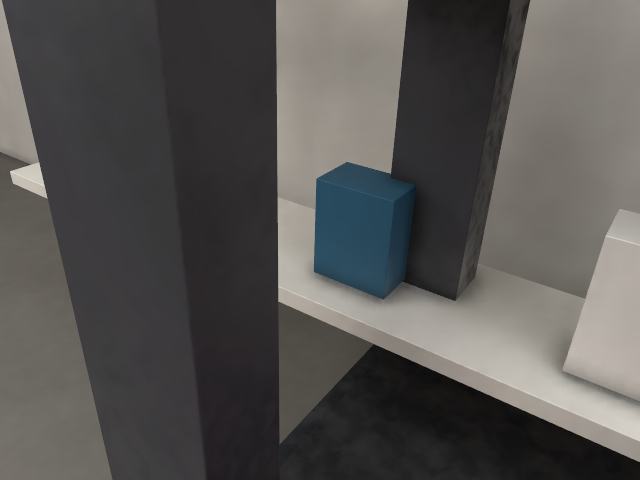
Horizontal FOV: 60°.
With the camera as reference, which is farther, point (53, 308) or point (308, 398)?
point (53, 308)

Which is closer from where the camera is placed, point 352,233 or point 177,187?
point 177,187

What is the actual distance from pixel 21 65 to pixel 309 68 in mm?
1273

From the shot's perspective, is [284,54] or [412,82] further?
[284,54]

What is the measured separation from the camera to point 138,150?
34.1 cm

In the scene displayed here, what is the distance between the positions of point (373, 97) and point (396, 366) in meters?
0.735

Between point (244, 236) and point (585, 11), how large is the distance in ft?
3.487

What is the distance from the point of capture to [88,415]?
4.442 ft

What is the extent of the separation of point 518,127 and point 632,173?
10.43 inches

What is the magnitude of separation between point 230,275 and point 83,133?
5.44 inches

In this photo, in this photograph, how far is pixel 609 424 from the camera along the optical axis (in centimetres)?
74.3

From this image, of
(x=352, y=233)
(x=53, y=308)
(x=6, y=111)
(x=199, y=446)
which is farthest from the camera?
(x=6, y=111)

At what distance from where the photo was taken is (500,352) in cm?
86.5

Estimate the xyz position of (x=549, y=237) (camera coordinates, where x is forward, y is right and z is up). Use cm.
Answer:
(137.8, 56.9, 0.6)

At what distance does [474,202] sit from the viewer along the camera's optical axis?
0.893 metres

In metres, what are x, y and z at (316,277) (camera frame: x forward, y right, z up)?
(1.034, -0.007, -0.070)

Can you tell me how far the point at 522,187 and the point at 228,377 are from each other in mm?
1110

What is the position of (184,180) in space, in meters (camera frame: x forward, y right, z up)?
(0.339, -0.083, 0.036)

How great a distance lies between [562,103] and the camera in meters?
1.240

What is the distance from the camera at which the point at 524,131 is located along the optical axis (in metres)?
1.312

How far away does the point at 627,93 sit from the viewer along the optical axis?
116.1 cm

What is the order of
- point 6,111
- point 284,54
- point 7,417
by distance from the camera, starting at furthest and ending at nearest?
point 6,111 → point 284,54 → point 7,417

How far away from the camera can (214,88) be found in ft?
1.105
